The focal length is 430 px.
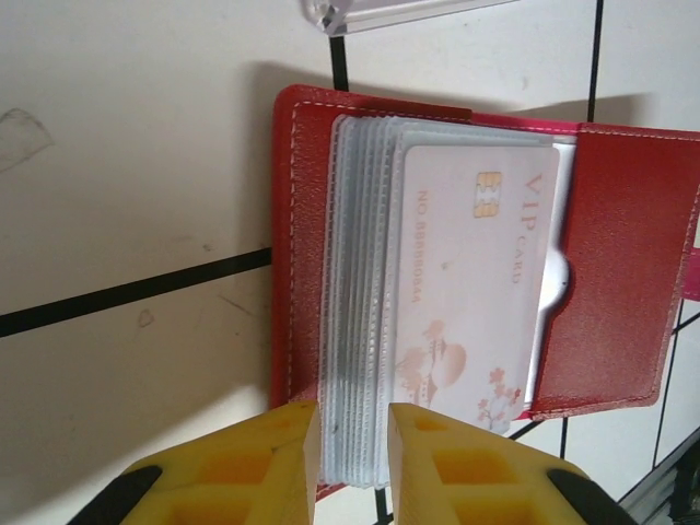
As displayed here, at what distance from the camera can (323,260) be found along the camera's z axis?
97 mm

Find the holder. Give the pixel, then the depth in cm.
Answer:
(623, 273), 15.1 cm

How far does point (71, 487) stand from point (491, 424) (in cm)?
11.2

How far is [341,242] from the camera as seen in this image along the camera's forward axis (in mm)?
97

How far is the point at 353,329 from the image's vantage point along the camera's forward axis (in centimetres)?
10.1

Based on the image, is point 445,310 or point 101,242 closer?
point 101,242

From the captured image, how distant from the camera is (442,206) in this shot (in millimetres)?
102

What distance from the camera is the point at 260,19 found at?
3.37 inches

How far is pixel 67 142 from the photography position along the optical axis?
0.243 feet

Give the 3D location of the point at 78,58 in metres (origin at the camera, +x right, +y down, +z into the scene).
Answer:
(-0.045, -0.035, 0.072)

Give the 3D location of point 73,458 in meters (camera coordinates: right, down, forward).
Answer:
(-0.056, 0.039, 0.087)

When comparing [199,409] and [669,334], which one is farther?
[669,334]

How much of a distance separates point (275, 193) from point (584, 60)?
11.7 cm

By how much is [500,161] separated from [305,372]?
71mm

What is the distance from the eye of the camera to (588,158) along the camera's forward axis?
0.441ft

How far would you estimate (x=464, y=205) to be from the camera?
10.6cm

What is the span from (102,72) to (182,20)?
17mm

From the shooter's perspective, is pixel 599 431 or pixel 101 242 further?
pixel 599 431
